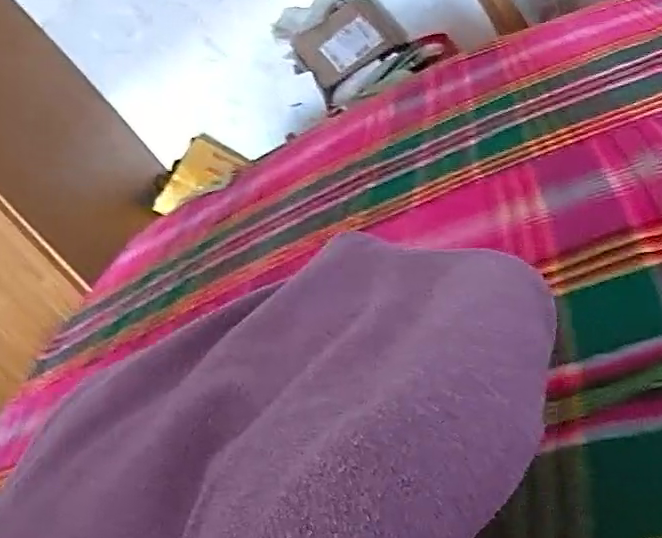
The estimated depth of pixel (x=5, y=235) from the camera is 119.1 centimetres.
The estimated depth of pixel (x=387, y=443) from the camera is 10.5 centimetres.
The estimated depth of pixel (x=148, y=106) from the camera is 161.7 centimetres.
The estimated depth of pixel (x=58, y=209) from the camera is 129.0 centimetres.
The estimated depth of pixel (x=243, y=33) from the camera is 147.0 centimetres.
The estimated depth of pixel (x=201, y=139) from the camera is 158.9 centimetres.
